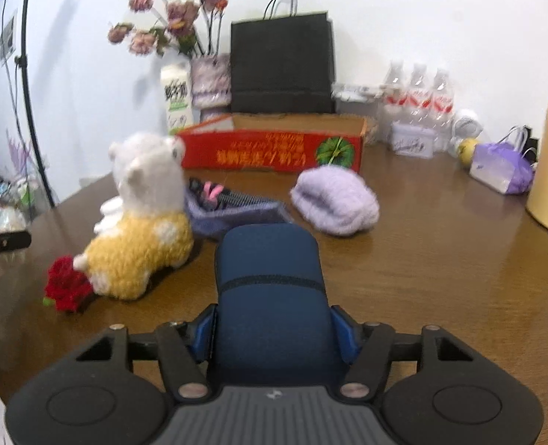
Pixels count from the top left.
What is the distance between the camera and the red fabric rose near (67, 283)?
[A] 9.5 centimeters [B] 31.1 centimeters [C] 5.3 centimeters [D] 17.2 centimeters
[D] 17.2 centimeters
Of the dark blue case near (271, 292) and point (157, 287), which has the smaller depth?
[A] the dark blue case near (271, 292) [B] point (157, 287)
[A] the dark blue case near (271, 292)
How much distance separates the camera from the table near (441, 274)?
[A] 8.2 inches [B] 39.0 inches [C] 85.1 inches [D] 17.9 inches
[A] 8.2 inches
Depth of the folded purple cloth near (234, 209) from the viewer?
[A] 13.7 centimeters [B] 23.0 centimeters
[B] 23.0 centimeters
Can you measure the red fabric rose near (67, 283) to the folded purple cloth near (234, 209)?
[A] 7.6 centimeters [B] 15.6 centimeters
[B] 15.6 centimeters
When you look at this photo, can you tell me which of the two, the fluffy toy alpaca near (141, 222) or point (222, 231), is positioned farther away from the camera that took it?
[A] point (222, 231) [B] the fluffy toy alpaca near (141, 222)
[A] point (222, 231)
